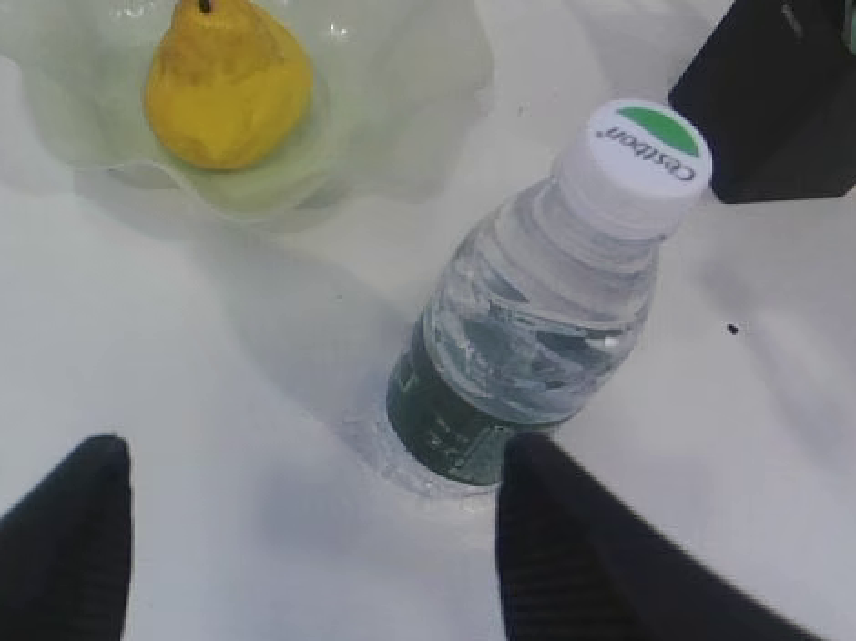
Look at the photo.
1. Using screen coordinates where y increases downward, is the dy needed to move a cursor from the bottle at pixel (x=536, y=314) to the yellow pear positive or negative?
negative
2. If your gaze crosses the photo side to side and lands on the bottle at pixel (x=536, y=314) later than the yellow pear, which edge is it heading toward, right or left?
right
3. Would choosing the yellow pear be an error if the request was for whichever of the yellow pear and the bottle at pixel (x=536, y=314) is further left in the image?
no
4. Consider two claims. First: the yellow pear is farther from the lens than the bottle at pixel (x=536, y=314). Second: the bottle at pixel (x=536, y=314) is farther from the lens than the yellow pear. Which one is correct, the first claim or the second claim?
the first claim
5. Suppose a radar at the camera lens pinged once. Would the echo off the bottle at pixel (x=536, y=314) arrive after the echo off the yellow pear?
no
